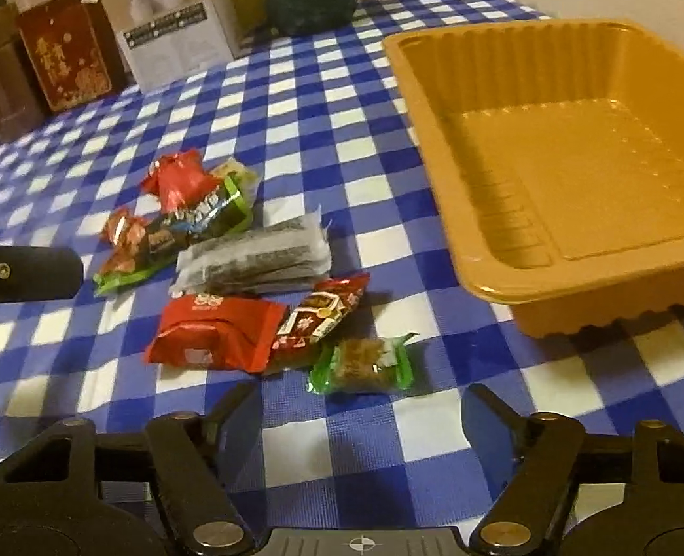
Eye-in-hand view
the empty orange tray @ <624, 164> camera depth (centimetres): 28
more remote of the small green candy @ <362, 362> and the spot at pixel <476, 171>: spot at pixel <476, 171>
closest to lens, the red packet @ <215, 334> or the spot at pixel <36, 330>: red packet @ <215, 334>
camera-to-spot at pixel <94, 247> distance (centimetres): 34
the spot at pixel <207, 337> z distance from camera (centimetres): 22
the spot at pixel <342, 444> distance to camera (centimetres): 19
